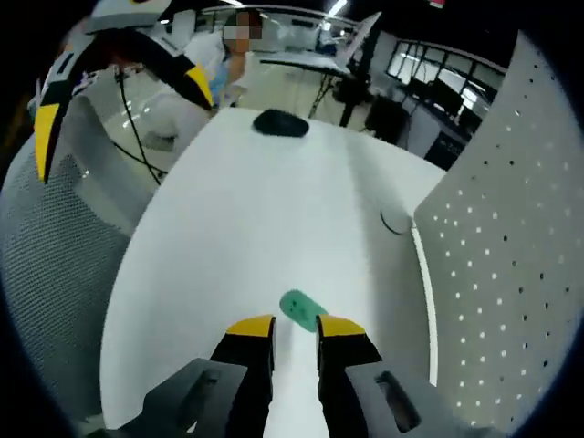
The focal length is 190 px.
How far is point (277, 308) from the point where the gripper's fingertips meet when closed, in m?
0.045

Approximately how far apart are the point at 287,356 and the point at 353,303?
8.2 centimetres

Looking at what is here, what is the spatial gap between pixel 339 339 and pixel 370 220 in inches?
7.62

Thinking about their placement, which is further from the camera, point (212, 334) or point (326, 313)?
point (326, 313)

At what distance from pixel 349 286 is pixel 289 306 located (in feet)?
0.220

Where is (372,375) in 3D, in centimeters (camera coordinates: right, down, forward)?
(2.7, 5.2, 4.8)

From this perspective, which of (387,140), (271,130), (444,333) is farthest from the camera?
(387,140)

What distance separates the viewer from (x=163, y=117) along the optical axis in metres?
0.565

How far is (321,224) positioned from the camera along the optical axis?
8.76 inches

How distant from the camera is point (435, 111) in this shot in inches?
64.89

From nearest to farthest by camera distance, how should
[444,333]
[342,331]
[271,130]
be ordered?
[342,331] < [444,333] < [271,130]

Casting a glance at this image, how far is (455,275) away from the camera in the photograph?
15.6cm

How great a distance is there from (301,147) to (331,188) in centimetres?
9.9

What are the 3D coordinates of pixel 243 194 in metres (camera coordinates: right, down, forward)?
(-0.062, -0.037, 0.223)

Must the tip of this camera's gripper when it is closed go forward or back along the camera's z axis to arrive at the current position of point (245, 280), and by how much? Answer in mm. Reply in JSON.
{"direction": "forward", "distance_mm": 40}

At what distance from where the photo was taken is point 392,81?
3128 millimetres

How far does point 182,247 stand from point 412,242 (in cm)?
29.0

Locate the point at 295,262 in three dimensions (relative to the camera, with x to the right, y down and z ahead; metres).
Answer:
(0.000, 0.036, 0.189)

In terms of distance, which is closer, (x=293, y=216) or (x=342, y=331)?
(x=342, y=331)

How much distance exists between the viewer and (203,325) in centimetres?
13.6

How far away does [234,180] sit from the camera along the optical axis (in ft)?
0.768

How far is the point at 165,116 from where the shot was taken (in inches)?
22.09

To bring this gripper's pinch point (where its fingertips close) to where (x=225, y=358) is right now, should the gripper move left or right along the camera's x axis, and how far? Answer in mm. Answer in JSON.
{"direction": "left", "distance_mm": 39}

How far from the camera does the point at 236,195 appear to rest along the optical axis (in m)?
0.220

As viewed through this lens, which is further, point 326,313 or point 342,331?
point 326,313

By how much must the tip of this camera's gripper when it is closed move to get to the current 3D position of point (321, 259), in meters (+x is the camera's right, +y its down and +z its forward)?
(0.016, -0.020, 0.069)

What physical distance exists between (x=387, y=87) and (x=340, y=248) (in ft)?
16.210
